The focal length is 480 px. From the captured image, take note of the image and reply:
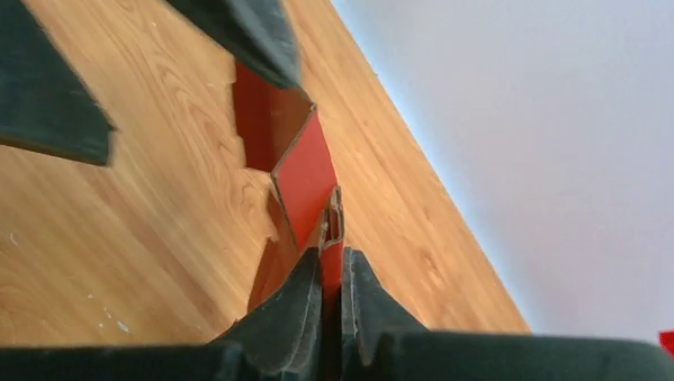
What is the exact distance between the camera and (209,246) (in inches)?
14.18

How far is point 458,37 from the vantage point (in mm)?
643

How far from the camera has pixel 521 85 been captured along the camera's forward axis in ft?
2.11

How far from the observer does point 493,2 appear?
609 mm

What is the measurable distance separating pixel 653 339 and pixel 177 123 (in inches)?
30.84

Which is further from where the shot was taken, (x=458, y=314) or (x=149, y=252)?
(x=458, y=314)

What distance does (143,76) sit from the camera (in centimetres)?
36.7

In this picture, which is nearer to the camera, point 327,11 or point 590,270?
point 327,11

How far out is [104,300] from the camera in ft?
0.94

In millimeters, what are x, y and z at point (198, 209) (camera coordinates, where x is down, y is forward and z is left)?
(15, 365, 105)

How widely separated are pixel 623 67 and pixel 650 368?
26.15 inches

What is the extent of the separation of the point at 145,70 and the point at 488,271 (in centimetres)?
58.3

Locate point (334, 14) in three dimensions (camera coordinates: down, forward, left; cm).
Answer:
(-23.3, 64.4, 0.3)

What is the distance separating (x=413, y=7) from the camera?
0.65m

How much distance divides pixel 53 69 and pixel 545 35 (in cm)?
60.3

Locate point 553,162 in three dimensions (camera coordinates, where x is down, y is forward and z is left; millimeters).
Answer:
(-39, 677, -301)

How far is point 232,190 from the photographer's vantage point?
15.64 inches

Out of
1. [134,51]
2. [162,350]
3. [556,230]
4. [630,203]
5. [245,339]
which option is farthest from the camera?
[556,230]

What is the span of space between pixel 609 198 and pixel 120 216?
632 mm

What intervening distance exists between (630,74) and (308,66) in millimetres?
391

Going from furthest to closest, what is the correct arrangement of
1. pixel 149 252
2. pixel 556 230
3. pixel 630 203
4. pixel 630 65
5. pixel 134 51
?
pixel 556 230
pixel 630 203
pixel 630 65
pixel 134 51
pixel 149 252

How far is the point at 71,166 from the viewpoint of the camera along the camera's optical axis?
0.30 m

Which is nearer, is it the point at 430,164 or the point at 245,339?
the point at 245,339
